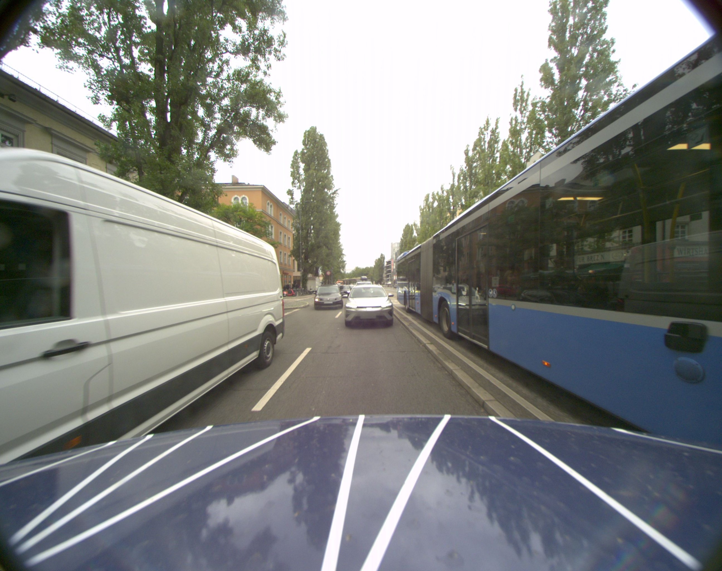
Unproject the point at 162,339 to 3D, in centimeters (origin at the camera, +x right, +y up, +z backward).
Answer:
(-187, -48, -238)

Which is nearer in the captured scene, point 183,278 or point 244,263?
point 183,278

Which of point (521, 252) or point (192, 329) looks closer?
point (192, 329)

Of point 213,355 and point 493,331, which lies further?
point 493,331

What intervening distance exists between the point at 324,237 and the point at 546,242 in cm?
3632

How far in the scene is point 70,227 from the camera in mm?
1769

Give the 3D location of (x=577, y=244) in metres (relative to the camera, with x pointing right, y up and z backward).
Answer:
(4.41, 0.89, -5.20)

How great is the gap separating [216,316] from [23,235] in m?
1.88

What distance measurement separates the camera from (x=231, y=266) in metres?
3.80

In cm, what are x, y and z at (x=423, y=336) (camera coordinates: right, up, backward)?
(179, -141, -739)

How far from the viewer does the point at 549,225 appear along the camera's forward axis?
16.2ft

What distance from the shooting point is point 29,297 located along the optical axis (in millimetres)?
1754

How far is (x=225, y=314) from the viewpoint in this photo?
346 centimetres

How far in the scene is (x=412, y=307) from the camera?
10.9 meters

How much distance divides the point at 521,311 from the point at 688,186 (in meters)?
1.83

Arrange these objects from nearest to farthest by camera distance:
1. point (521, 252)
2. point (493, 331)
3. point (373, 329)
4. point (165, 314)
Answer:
point (165, 314) < point (493, 331) < point (521, 252) < point (373, 329)

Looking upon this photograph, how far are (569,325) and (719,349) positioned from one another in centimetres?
102

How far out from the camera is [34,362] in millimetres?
1470

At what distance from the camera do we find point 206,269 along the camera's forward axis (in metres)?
3.19

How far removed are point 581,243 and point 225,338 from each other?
21.7 ft

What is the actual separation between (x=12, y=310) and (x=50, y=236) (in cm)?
52

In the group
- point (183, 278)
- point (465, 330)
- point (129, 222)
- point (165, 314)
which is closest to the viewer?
point (129, 222)

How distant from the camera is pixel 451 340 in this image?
637 cm
